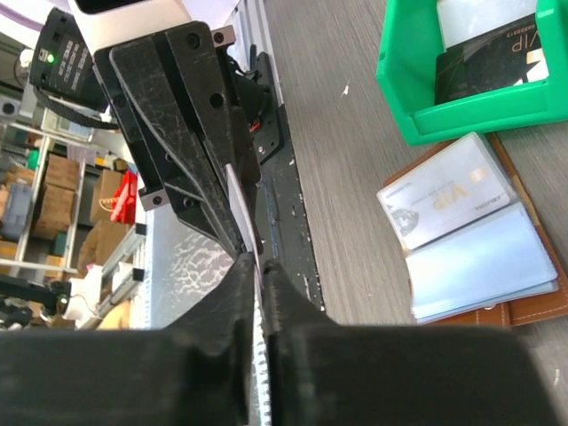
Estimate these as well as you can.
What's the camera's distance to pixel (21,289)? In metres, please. 0.968
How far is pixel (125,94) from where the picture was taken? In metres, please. 0.196
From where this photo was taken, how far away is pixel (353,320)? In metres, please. 0.365
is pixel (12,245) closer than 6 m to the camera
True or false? True
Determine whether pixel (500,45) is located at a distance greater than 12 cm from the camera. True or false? True
